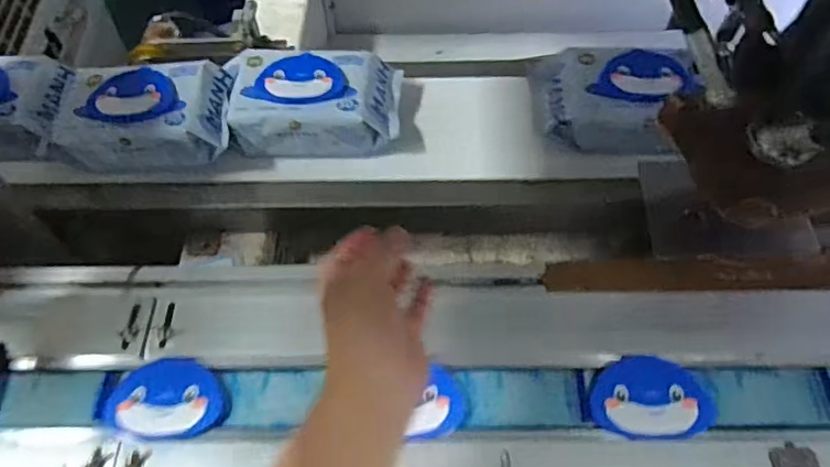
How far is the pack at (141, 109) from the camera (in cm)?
71.5
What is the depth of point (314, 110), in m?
0.692
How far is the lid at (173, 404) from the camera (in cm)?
53.8
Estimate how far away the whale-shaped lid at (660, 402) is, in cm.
52.4
